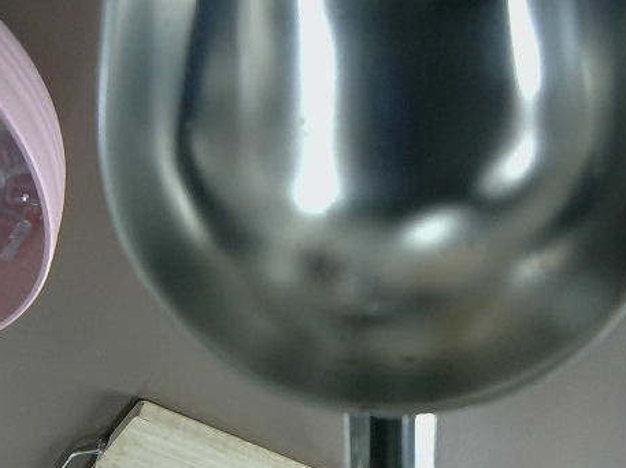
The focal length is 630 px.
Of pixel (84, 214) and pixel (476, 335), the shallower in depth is pixel (476, 335).
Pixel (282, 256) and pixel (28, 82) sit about 202 millimetres from each other.
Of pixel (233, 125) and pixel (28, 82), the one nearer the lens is pixel (233, 125).
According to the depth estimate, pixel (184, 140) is 116 millimetres from the camera.
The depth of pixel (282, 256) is 114 millimetres.
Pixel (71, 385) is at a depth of 484 millimetres.
